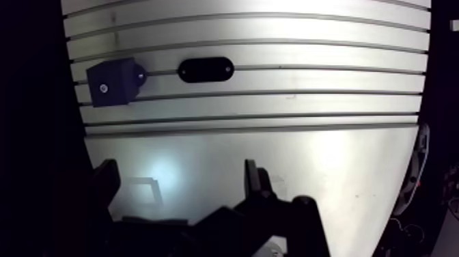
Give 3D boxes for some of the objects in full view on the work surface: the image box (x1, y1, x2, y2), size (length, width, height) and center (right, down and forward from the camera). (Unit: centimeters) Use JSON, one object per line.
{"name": "purple plastic block", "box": [87, 58, 146, 107], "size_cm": [9.5, 7.9, 7.4], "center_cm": [-20.8, -9.2, 45.7]}

